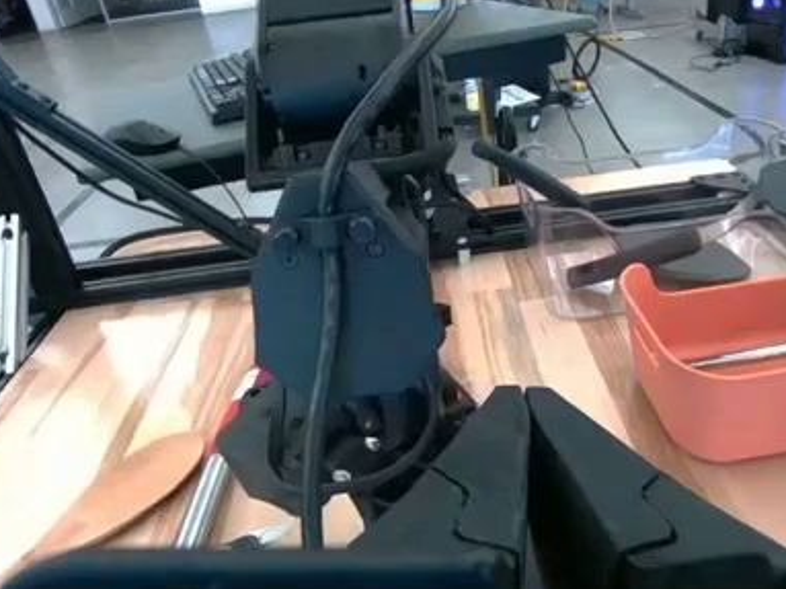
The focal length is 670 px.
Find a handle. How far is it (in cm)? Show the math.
Location: (678, 245)
Edges: (567, 278), (701, 237)
Apparent size = √((701 - 567)² + (278 - 237)²) = 140 px
True size ≈ 11.6 cm
Distance from the camera = focal length × true size / apparent size = 670 × 11.6 / 140 = 55.5 cm
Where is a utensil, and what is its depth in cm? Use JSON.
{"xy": [126, 491], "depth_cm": 43.6}
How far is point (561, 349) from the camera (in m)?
0.54
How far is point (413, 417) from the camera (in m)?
0.25
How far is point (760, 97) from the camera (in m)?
3.65
